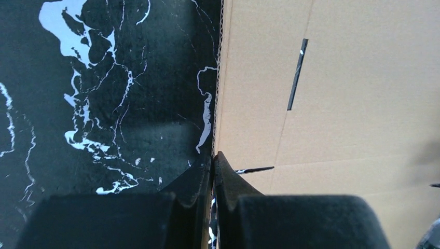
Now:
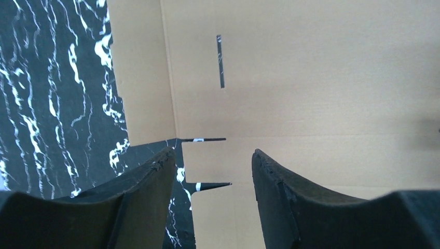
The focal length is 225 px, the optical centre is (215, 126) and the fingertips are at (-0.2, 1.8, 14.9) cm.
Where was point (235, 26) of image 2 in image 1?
[330, 32]
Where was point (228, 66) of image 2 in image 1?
[304, 84]
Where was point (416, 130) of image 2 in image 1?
[423, 150]
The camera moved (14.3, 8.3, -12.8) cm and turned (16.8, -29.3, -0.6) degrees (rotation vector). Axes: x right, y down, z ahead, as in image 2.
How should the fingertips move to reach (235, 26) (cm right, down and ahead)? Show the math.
Match in image 1: (330, 32)
Lens distortion: small
Corrected for the turn = (330, 32) rotated by (-16.8, 29.3, 0.6) degrees = (525, 77)
Disparity in x = 525 - 235 = 290 px
Pixels from centre = 525 - 215 = 310 px
Depth = (focal length * move right - pixels from centre * move ahead) / disparity = (225 * 14.3 - 310 * (-12.8)) / 290 = (3217.5 - (-3968)) / 290 = 7185.5 / 290 = 24.8 cm
Right of the camera = (x - centre x) * depth / focal length = (235 - 215) * 24.8 / 225 = 2.2 cm
Down from the camera = (y - centre y) * depth / focal length = (26 - 126) * 24.8 / 225 = -11.0 cm
From the fingertips = (right, down, depth) - fingertips = (2.2, -11.0, 24.8) - (-0.2, 1.8, 14.9) = (2.4, -12.8, 9.9) cm
Between the fingers? no
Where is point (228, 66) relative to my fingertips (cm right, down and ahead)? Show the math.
Match in image 1: (304, 84)
Lens distortion: small
Corrected for the turn = (304, 84) rotated by (-16.8, 29.3, 0.6) degrees = (489, 151)
Disparity in x = 489 - 228 = 261 px
Pixels from centre = 489 - 215 = 274 px
Depth = (focal length * move right - pixels from centre * move ahead) / disparity = (225 * 14.3 - 274 * (-12.8)) / 261 = (3217.5 - (-3507.2)) / 261 = 6724.7 / 261 = 25.8 cm
Right of the camera = (x - centre x) * depth / focal length = (228 - 215) * 25.8 / 225 = 1.5 cm
Down from the camera = (y - centre y) * depth / focal length = (66 - 126) * 25.8 / 225 = -6.9 cm
From the fingertips = (right, down, depth) - fingertips = (1.5, -6.9, 25.8) - (-0.2, 1.8, 14.9) = (1.7, -8.7, 10.9) cm
Between the fingers? no
